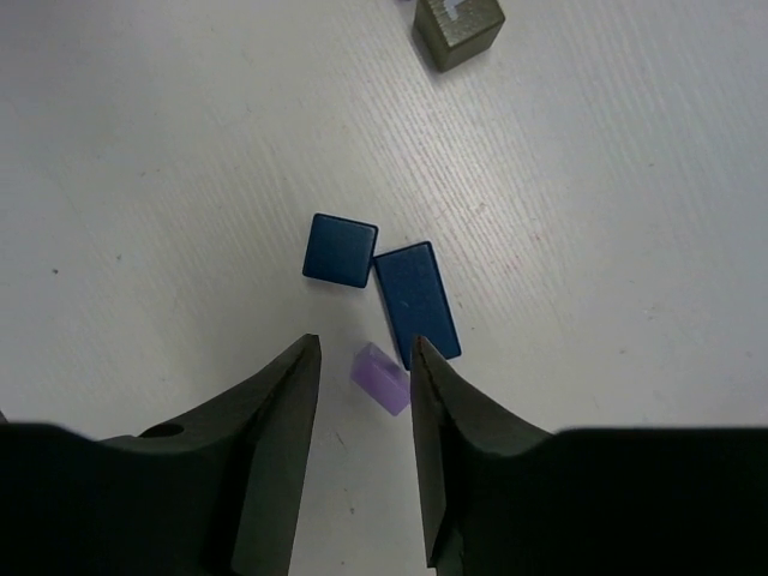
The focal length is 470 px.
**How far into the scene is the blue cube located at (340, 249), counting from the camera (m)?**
Roughly 0.213 m from the viewpoint.

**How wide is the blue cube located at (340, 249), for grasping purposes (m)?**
Roughly 0.029 m.

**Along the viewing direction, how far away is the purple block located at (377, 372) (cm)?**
Depth: 21.9 cm.

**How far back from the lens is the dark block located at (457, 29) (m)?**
It's roughly 0.201 m from the lens.

